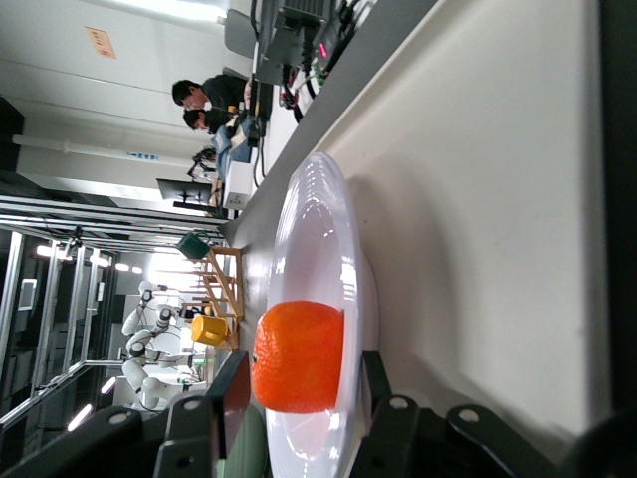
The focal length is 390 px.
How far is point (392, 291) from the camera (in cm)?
20.3
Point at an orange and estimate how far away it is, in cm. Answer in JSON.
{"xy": [300, 333], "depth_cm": 21.3}
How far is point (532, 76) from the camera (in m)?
0.125
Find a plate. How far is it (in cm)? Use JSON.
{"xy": [319, 263], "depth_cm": 30.6}
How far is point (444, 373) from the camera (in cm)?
15.3
